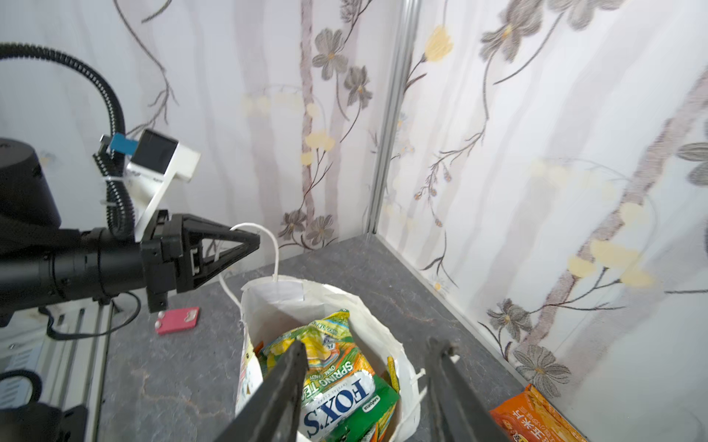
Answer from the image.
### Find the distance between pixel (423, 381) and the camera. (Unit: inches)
Around 20.2 inches.

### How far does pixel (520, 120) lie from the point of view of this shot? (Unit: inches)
Around 19.8 inches.

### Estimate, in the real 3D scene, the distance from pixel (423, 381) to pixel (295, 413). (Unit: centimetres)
Around 54.7 centimetres.

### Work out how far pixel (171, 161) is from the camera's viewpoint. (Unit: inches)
Around 9.0 inches.

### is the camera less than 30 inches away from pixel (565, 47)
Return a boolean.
True

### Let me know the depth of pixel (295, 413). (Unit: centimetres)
Around 6.3 centimetres.

